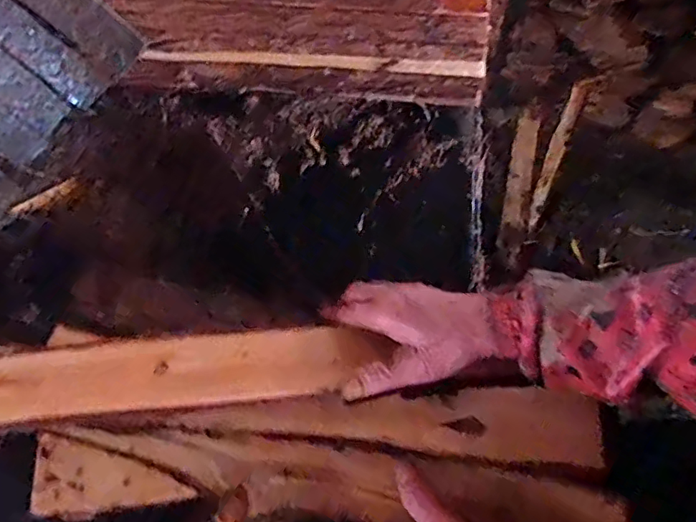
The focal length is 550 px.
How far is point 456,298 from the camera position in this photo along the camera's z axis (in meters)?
0.42

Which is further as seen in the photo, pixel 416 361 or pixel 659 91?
pixel 659 91

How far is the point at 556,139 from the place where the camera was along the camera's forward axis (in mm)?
1415

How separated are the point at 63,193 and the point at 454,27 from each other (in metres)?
0.44

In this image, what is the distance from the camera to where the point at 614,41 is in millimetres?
1195

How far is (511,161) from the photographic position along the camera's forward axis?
144.2 cm

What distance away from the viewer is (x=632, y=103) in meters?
1.30

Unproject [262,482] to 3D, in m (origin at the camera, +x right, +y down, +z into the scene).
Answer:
(-0.064, 0.168, 0.428)

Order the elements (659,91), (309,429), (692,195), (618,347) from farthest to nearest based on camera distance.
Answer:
(692,195) > (659,91) > (309,429) > (618,347)

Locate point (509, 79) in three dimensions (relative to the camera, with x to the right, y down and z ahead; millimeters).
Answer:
(399, -448, 1342)

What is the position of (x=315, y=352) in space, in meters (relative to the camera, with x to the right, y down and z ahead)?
(-0.026, 0.074, 0.453)

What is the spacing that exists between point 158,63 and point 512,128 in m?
1.05

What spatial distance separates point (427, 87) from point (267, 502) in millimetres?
421

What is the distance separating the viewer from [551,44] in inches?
48.98

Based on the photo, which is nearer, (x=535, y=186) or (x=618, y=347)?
(x=618, y=347)

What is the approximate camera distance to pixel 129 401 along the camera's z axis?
42.5cm

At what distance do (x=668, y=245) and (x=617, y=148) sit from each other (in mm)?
308

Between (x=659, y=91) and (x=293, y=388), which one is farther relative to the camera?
(x=659, y=91)

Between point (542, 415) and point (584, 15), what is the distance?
1.04m

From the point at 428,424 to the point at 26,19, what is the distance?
52.2cm

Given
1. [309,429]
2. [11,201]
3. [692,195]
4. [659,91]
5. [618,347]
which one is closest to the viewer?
[618,347]

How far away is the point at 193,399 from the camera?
42.0cm

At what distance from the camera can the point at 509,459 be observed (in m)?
0.42
